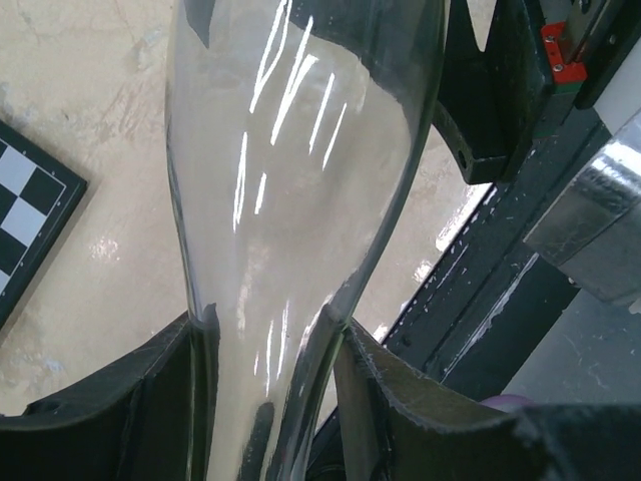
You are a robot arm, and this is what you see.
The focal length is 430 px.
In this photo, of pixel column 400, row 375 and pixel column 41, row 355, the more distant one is pixel column 41, row 355.
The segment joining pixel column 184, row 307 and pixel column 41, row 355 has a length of six inches.
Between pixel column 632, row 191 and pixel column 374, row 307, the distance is thirteen inches.
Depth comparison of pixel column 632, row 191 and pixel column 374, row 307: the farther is pixel column 374, row 307.
